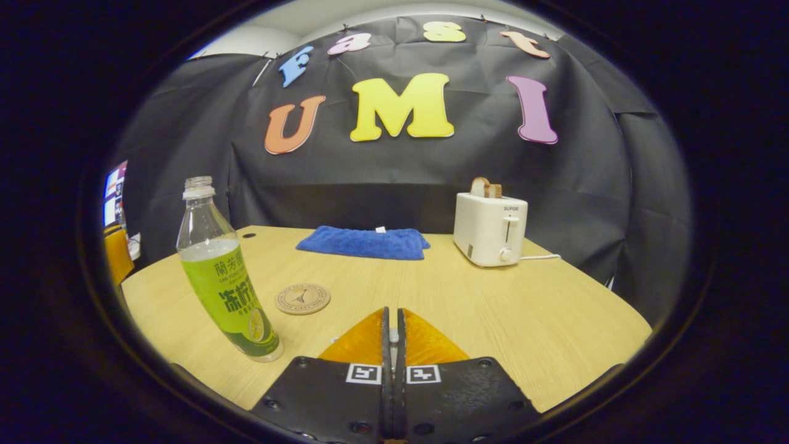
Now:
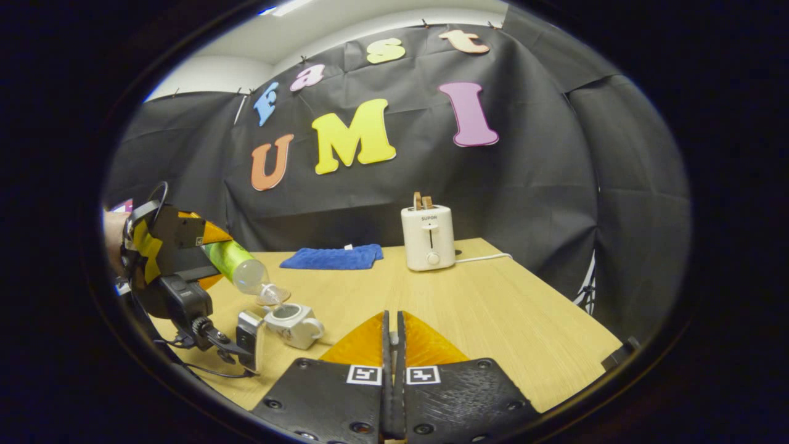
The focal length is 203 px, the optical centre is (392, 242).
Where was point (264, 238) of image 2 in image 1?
[271, 209]
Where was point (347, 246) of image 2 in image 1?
[380, 229]
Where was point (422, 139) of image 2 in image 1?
[485, 122]
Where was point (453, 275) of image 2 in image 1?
[518, 274]
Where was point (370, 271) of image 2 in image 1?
[422, 262]
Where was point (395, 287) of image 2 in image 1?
[472, 285]
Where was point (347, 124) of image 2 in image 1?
[398, 92]
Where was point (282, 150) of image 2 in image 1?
[308, 111]
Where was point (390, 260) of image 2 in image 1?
[437, 250]
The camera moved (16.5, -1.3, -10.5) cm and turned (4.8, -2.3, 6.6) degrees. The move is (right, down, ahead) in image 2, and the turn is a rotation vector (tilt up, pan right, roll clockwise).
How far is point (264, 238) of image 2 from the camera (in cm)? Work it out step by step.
Match in image 1: (271, 209)
Lens distortion: too large to triangulate
Estimated depth ≈ 100.1 cm
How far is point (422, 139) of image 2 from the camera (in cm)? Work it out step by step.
Match in image 1: (485, 122)
Lens distortion: too large to triangulate
Estimated depth ≈ 64.1 cm
